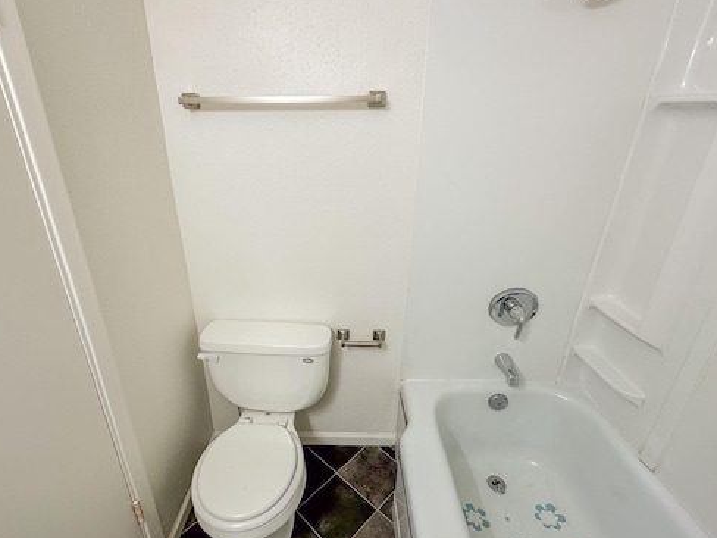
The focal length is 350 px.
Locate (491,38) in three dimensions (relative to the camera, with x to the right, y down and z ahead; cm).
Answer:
(37, -66, 106)

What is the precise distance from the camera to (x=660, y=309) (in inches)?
43.5

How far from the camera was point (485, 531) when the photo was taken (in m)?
1.30

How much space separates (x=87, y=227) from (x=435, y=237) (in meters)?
1.04

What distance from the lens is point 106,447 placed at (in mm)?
870

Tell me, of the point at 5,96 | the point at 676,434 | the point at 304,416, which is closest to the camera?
the point at 5,96

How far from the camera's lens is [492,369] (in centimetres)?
152

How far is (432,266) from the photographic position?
1.33 metres

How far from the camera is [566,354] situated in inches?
58.1

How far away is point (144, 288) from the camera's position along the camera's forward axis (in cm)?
103

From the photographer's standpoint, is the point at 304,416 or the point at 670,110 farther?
the point at 304,416

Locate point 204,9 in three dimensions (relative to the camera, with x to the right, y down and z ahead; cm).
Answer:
(-46, -76, 102)

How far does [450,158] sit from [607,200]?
54 centimetres

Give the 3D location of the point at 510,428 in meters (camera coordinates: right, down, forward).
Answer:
(0.63, 0.68, 1.54)

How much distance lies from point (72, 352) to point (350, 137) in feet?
3.18

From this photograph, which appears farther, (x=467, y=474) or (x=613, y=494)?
(x=467, y=474)

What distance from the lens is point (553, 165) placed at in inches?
47.1

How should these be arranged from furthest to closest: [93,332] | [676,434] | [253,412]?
1. [253,412]
2. [676,434]
3. [93,332]

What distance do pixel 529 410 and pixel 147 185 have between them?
5.45ft

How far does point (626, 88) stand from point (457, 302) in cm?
82

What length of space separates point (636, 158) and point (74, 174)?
61.8 inches

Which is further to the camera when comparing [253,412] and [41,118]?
[253,412]

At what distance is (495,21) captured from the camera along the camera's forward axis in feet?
3.44
